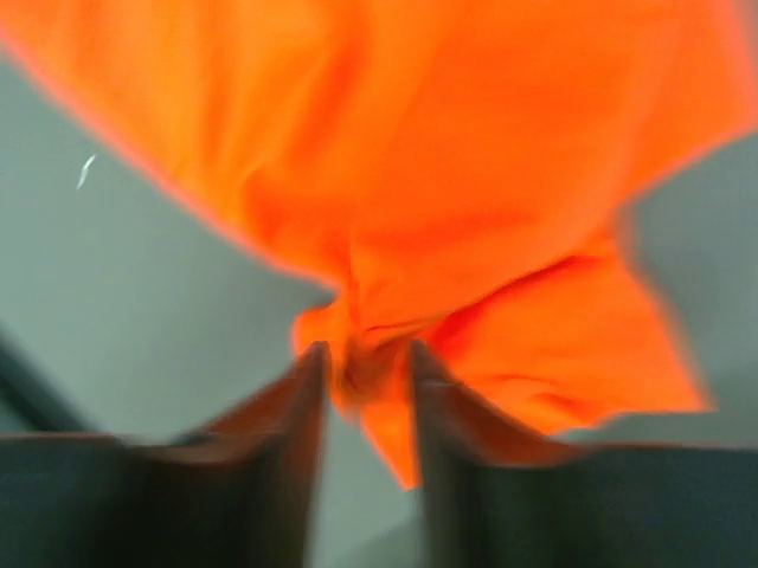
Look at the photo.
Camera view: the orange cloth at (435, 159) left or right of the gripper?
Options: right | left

right

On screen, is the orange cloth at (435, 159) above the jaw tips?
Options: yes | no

yes

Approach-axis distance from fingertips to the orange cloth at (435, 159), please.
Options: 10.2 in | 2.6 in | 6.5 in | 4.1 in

4.1 in

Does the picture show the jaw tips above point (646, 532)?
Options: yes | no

yes

